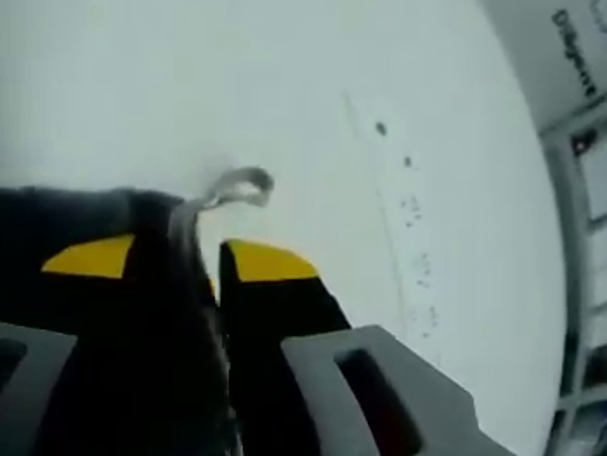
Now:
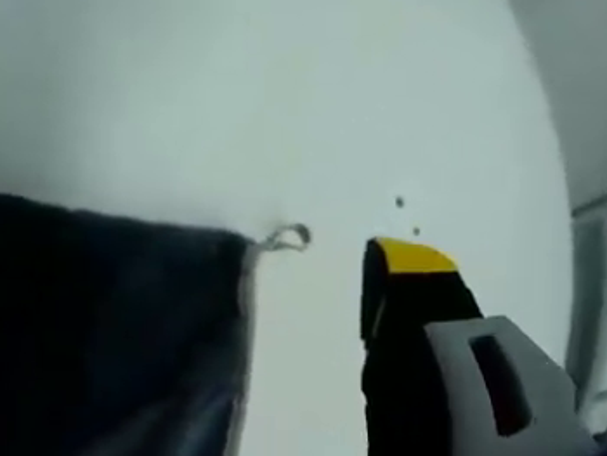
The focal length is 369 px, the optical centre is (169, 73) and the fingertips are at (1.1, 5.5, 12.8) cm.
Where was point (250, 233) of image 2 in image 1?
[178, 189]
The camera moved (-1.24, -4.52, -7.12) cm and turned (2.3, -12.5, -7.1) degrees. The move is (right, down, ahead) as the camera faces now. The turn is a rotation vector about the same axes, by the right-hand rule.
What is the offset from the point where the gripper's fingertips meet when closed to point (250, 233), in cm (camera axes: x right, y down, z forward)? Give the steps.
Same point in image 1: (178, 189)
Lens distortion: too large to triangulate
Depth ≈ 21.8 cm
Right of the camera ≈ 5.3 cm
Down from the camera ≈ 10.3 cm
From the fingertips = (right, down, depth) − fingertips = (5.3, 10.3, 21.8) − (1.1, 5.5, 12.8) = (4.2, 4.8, 9.0) cm
Between the fingers? no
